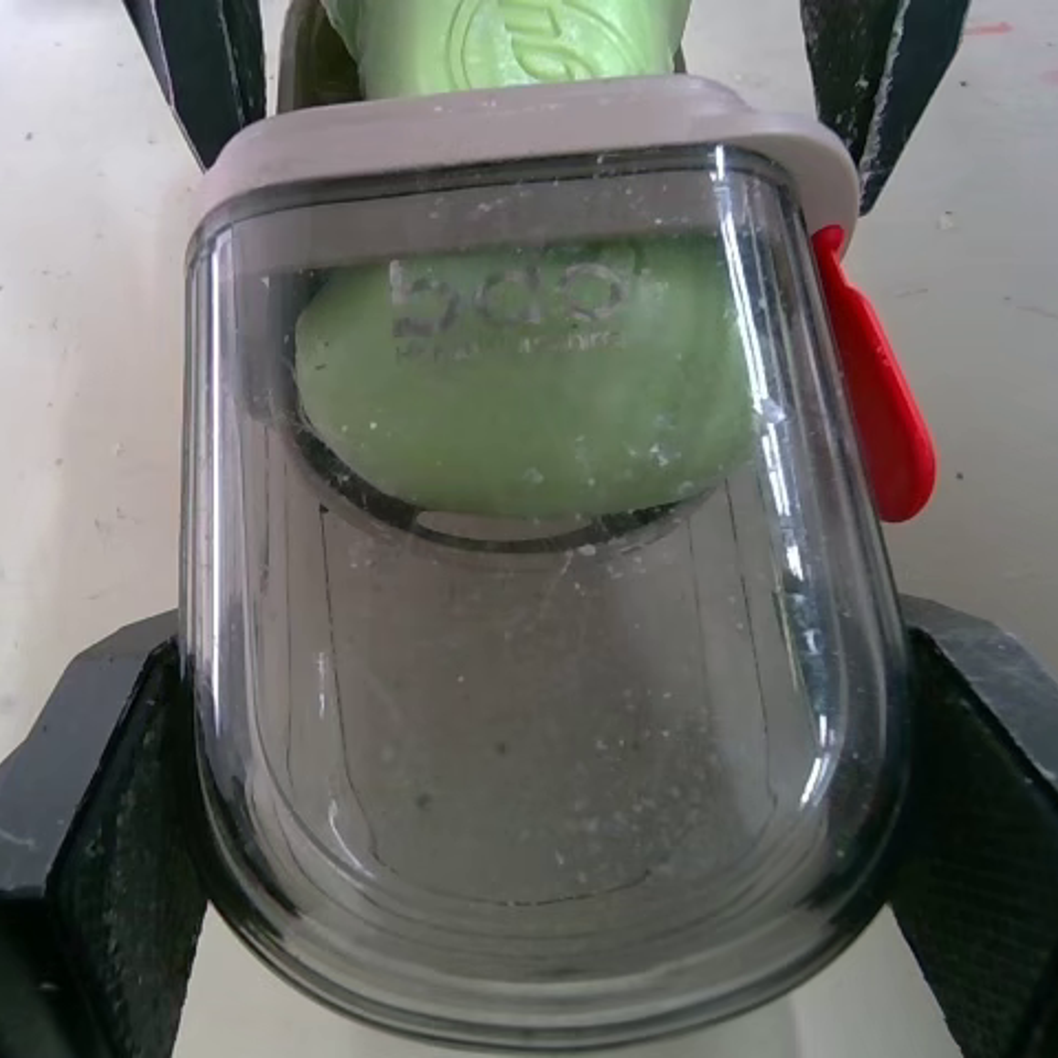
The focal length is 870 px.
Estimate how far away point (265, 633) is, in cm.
7.3
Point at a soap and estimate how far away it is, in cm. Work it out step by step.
Pixel: (523, 375)
Endpoints: (300, 409), (741, 369)
Span in the image = sqrt((741 - 300)^2 + (409 - 369)^2) = 443 px
Real span: about 3.9 cm
Distance = focal length * real span / span in the image = 870 * 3.9 / 443 = 7.7 cm
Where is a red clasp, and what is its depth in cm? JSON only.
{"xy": [876, 408], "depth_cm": 9.2}
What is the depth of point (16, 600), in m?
0.141
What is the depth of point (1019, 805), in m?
0.061
